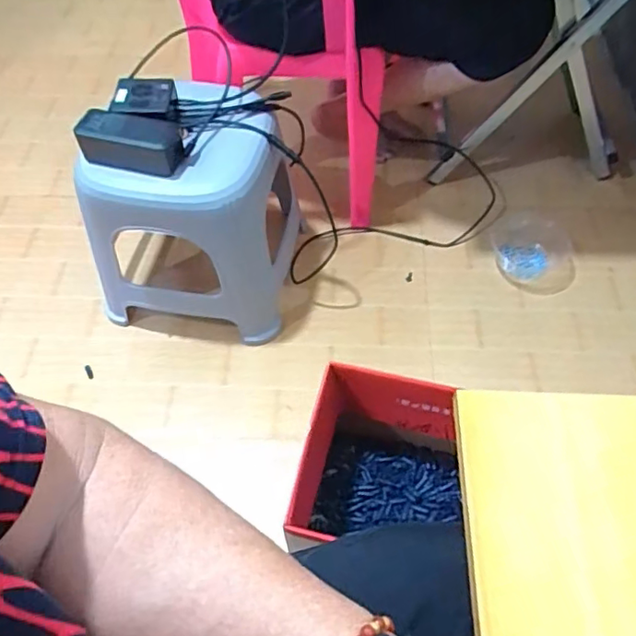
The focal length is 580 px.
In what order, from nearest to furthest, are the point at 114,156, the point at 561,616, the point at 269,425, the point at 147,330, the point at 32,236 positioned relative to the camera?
the point at 561,616
the point at 114,156
the point at 269,425
the point at 147,330
the point at 32,236

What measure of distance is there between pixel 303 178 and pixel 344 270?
23.8cm

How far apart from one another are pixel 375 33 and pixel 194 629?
2.735ft

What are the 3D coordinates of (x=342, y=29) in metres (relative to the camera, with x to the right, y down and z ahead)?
(0.035, -0.413, 0.825)

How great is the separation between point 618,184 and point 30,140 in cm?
125.9

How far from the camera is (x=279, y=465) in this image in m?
0.827

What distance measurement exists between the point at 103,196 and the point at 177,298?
0.204 meters

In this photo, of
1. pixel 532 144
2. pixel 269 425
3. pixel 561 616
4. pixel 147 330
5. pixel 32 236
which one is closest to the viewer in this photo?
pixel 561 616

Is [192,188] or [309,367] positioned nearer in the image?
[192,188]

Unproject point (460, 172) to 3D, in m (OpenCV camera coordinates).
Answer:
(0.290, -0.295, 1.171)

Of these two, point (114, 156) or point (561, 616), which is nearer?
point (561, 616)

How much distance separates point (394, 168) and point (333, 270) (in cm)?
32.0

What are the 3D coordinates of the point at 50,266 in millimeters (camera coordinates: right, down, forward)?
(-504, -96, 1083)

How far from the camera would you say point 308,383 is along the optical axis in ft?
3.013

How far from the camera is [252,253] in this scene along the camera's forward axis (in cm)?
87.4

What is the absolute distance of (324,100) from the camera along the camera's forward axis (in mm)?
1133

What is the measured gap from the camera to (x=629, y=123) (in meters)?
1.369

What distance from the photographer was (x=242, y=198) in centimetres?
79.1

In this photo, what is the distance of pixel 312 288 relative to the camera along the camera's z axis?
101.9cm

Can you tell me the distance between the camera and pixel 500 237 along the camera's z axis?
1.088 m

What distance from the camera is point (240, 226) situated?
0.824 metres

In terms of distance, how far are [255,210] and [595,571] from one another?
2.139ft
